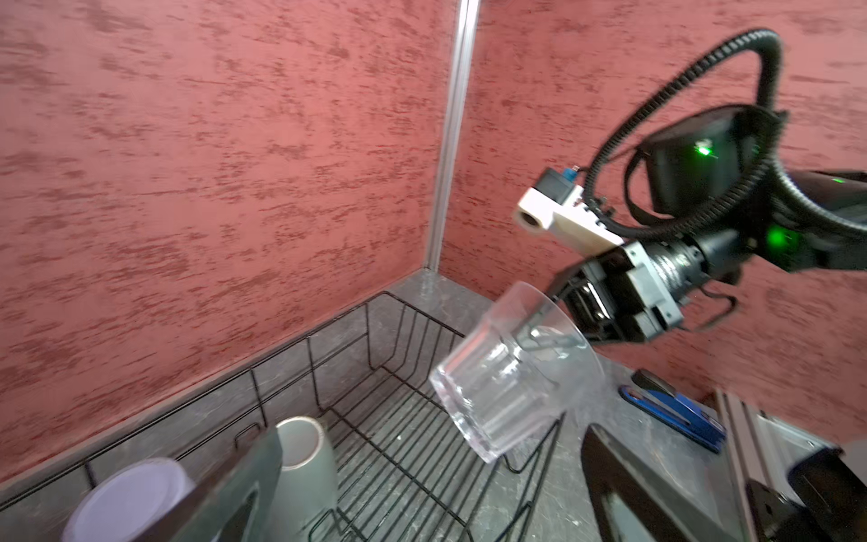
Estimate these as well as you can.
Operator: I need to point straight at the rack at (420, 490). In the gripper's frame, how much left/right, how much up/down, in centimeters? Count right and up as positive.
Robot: -1.3, -32.2
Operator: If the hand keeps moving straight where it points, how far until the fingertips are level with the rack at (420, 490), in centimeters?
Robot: 16.4
